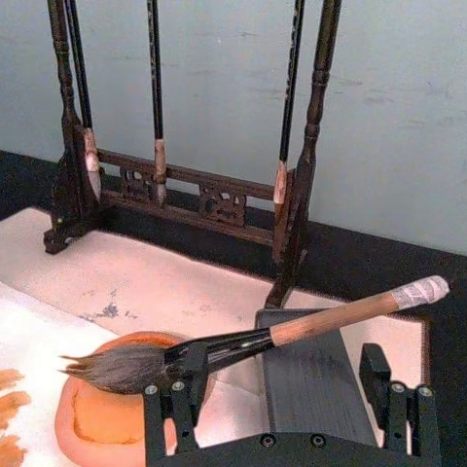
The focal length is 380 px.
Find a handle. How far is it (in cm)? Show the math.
Position in the image: (430, 289)
Edge pixels: (271, 337), (446, 285)
Size in the image = sqrt((446 - 271)**2 + (337 - 285)**2) = 183 px
Physical size ~ 11.4 cm
Depth = focal length * physical size / size in the image = 380 * 11.4 / 183 = 23.7 cm
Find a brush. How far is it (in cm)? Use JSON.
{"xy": [125, 369], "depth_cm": 24.5}
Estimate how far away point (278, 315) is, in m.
0.282
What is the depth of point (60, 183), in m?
0.397
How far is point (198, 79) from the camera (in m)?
0.492
